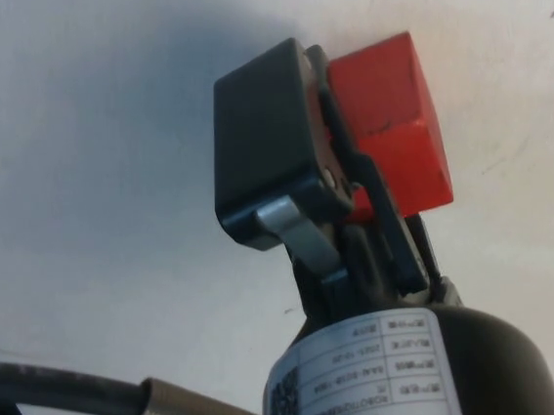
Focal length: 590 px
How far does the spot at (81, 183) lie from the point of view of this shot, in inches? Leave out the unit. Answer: 12.5
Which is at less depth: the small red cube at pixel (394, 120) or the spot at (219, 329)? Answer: small red cube at pixel (394, 120)
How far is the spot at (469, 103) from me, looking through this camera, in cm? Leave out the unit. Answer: 27.1
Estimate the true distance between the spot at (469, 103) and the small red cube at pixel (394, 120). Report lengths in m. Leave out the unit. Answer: 0.088
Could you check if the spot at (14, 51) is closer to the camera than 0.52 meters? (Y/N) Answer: Y
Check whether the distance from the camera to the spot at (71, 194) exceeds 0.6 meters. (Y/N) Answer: N
